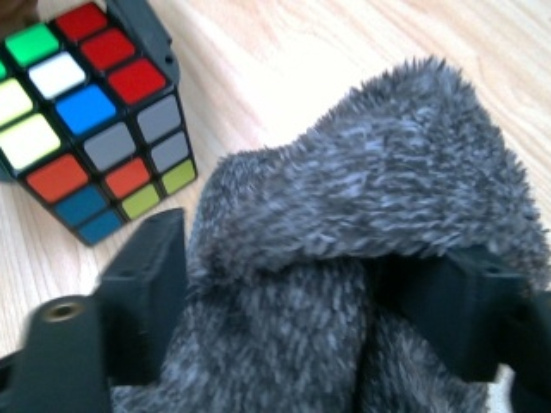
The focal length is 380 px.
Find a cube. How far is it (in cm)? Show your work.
Location: (69, 95)
Opposite edges: (4, 166), (160, 71)
Size in the image = sqrt((160 - 4)**2 + (166 - 71)**2) = 183 px
Real size ~ 5.7 cm
Distance from the camera = focal length * real size / size in the image = 380 * 5.7 / 183 = 11.8 cm
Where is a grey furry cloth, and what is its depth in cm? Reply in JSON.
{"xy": [396, 181], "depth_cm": 7.7}
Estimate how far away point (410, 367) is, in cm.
8.6
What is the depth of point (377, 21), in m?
0.220
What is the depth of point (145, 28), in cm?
13.0
